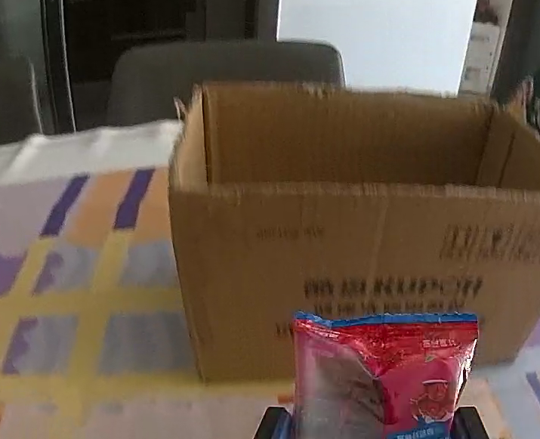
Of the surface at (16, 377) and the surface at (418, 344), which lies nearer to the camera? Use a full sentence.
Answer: Measured from the camera, the closer of the surface at (16, 377) and the surface at (418, 344) is the surface at (418, 344).
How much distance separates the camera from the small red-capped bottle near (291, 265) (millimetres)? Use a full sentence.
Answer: I don't see a small red-capped bottle.
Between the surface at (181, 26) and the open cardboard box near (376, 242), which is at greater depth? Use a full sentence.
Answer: Checking the surface at (181, 26) against the open cardboard box near (376, 242), the farther from the camera turns out to be the surface at (181, 26).
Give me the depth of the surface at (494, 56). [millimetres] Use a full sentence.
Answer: From the viewpoint of this photo, the surface at (494, 56) is 3199 mm away.
